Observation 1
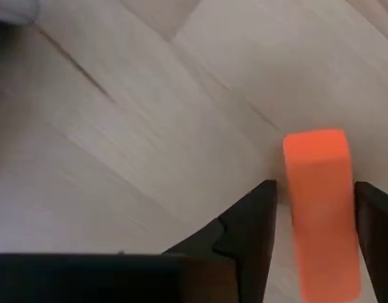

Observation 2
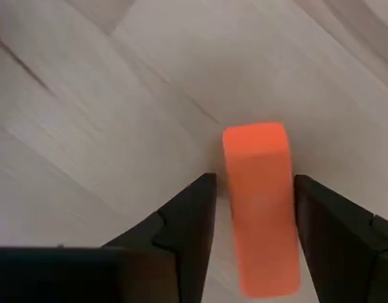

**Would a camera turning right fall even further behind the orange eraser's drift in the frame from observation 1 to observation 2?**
Yes

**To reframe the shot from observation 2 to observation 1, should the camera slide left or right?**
Left

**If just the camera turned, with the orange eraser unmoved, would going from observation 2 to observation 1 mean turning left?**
Yes

